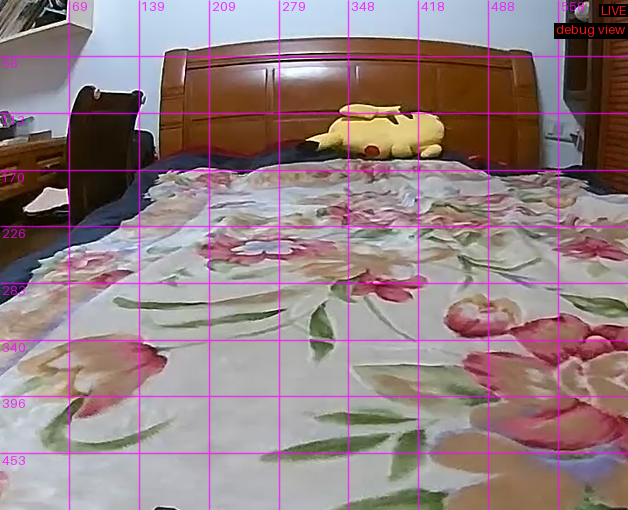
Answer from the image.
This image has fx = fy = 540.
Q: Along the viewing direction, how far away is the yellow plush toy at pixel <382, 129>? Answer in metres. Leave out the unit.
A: 1.68
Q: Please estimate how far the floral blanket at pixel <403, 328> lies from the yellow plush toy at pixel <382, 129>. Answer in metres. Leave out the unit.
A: 1.31
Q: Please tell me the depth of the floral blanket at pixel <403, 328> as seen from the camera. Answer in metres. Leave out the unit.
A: 0.47
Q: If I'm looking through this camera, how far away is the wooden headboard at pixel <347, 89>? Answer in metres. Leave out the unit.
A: 1.84
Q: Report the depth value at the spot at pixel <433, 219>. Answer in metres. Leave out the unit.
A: 0.98
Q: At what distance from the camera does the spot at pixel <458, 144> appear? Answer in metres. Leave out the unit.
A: 1.85
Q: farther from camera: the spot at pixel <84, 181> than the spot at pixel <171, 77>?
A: no
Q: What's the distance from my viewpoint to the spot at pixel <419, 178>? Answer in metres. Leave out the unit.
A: 1.47
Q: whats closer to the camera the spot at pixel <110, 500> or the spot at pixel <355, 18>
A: spot at pixel <110, 500>
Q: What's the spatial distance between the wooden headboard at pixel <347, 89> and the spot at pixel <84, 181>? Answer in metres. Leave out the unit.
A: 0.96
